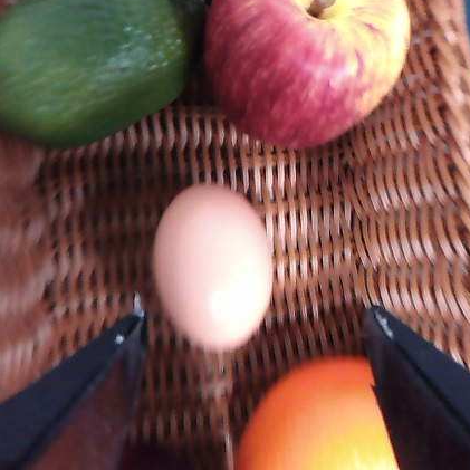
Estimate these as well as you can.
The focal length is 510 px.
Q1. What's the distance between the green fruit seen at 82,51 and the red-yellow apple seen at 307,35?
A1. Estimated: 70 mm.

Q2. Compute the depth of the egg seen at 211,279 in camera coordinates.
A2. 176 mm, roughly.

Q3. Teleop here, how wide is the egg seen at 211,279 so I can set the jaws?
A3. About 43 mm, judging by the image.

